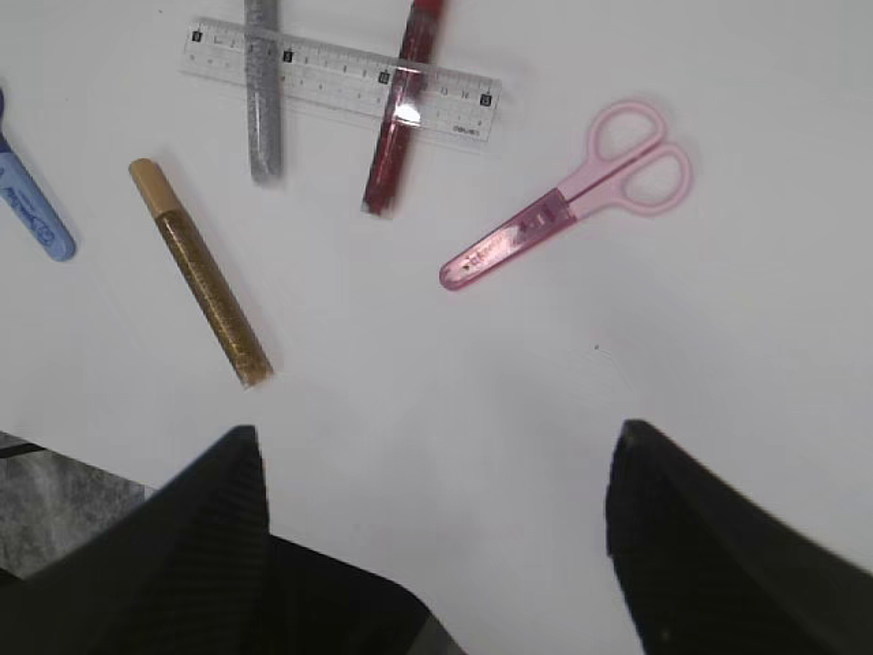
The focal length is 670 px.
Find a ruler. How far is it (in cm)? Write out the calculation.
Pixel: (332, 75)
Endpoints: (184, 46), (494, 113)
Size in the image = √((494 − 184)² + (113 − 46)²) = 317 px
True size ≈ 16.1 cm
Distance from the camera = focal length × true size / size in the image = 670 × 16.1 / 317 = 34.0 cm
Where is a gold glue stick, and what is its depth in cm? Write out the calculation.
Pixel: (195, 262)
Endpoints: (140, 160), (260, 381)
Size in the image = √((260 − 140)² + (381 − 160)²) = 251 px
True size ≈ 13.1 cm
Distance from the camera = focal length × true size / size in the image = 670 × 13.1 / 251 = 35.0 cm
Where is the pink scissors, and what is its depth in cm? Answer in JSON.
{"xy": [595, 187], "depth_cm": 30.5}
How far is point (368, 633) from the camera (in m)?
0.33
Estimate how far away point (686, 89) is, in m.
0.30
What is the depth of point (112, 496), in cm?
128.5
